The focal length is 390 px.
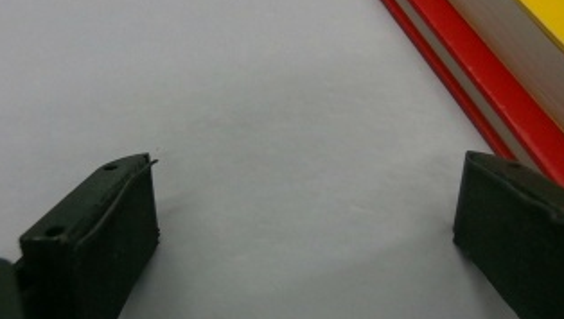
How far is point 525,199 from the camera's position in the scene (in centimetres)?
6.7

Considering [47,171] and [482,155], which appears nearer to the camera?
[482,155]

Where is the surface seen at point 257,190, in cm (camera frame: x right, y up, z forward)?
(-0.7, -0.9, 10.8)

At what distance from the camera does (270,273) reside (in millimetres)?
97

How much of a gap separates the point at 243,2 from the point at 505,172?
0.109 metres

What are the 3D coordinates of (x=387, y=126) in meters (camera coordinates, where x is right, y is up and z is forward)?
(0.032, 0.010, 0.118)

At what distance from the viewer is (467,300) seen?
9.5cm

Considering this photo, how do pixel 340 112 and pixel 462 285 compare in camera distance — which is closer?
pixel 462 285

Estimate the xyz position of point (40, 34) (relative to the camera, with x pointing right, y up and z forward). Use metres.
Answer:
(-0.086, 0.044, 0.135)

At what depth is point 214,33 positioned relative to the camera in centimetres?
13.6

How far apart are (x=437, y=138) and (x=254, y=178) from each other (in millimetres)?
56

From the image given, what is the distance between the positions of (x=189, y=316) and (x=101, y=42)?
0.097m

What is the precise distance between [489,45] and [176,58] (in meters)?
0.100

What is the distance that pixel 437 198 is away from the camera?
0.107 m

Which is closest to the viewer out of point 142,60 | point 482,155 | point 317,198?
point 482,155

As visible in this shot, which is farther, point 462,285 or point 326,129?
point 326,129

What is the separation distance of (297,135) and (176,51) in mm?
53

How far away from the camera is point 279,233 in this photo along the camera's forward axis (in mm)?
102

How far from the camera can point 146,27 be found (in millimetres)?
137

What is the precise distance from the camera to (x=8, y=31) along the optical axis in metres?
0.135

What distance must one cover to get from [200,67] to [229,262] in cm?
6.6

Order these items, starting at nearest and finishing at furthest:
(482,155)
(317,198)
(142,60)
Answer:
(482,155)
(317,198)
(142,60)

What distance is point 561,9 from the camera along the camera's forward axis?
4.02 inches
